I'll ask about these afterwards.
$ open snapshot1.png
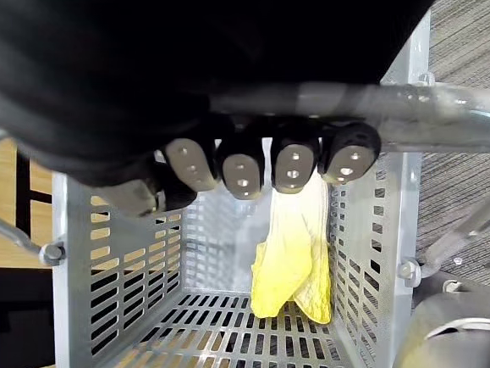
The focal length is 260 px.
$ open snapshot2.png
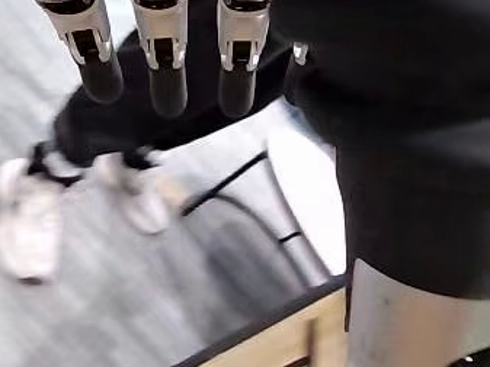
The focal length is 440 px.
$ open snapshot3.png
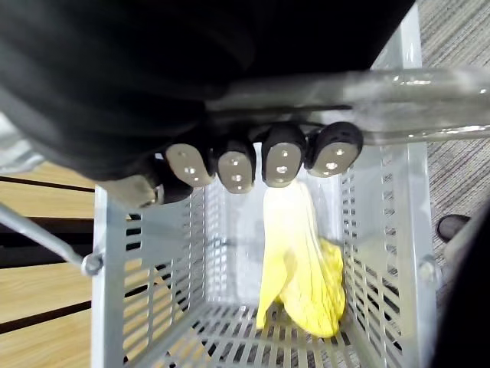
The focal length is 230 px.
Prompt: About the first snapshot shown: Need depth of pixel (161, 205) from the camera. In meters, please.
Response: 0.098 m

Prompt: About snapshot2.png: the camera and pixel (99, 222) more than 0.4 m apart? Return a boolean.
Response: true

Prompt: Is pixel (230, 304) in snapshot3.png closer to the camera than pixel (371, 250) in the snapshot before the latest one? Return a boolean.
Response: false

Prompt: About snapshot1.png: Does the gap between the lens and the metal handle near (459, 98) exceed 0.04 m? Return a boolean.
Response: true

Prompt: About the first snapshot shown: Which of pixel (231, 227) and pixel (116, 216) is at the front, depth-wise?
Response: pixel (116, 216)

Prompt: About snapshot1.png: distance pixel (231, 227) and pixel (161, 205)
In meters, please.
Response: 0.285 m

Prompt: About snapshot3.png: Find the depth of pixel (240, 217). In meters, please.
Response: 0.363 m

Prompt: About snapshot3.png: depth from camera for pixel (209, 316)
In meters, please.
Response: 0.314 m

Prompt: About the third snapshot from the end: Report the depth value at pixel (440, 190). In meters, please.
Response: 0.536 m

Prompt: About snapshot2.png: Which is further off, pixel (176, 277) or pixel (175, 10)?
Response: pixel (176, 277)

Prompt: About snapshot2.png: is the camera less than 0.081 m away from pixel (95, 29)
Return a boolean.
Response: false

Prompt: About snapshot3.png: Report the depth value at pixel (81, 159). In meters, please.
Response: 0.063 m

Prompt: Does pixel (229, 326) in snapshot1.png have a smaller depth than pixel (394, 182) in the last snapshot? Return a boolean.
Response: false

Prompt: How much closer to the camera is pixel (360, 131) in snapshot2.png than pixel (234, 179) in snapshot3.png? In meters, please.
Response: 0.025 m

